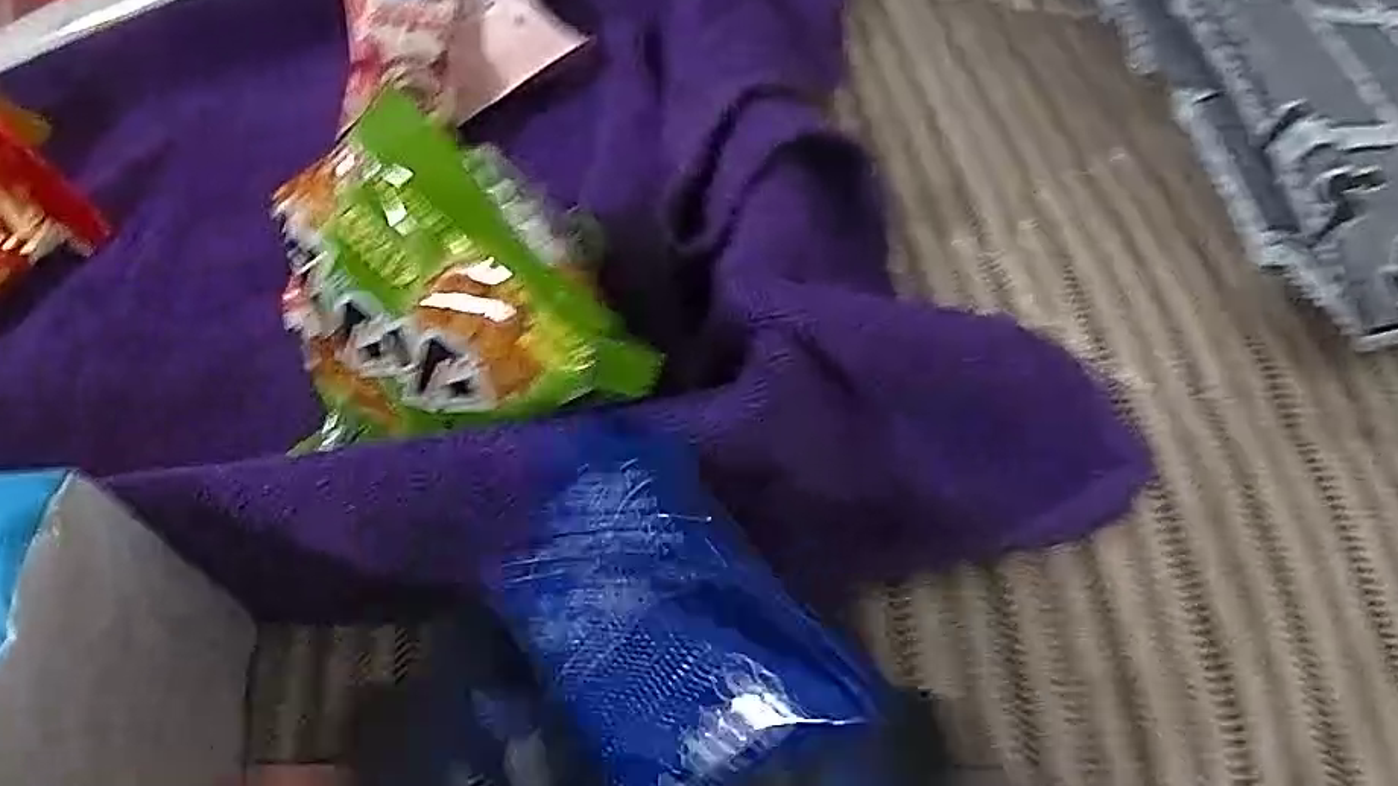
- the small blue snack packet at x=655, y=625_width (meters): 0.026
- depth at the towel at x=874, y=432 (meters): 0.125
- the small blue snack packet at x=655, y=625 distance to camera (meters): 0.092
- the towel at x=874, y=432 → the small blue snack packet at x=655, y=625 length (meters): 0.048
